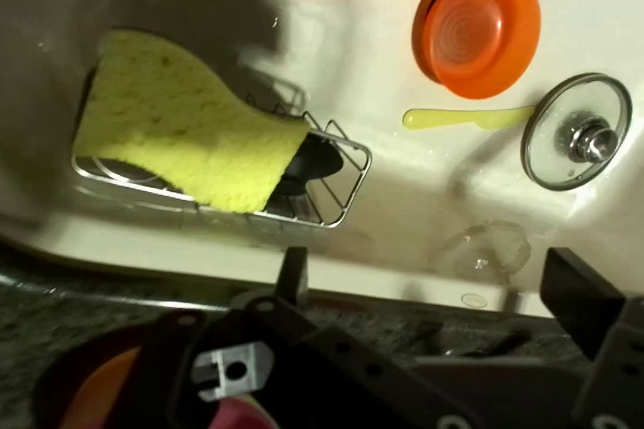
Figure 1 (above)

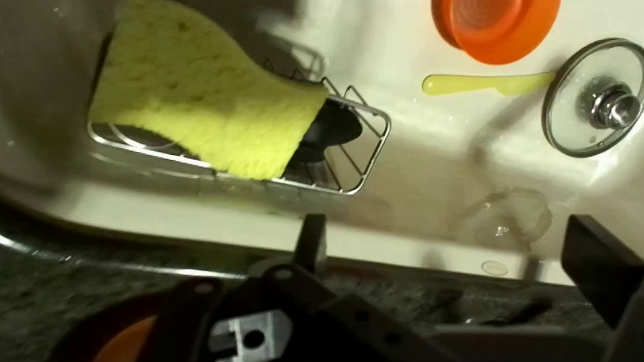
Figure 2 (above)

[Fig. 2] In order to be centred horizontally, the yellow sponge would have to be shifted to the right.
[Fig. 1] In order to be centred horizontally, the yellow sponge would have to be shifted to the right.
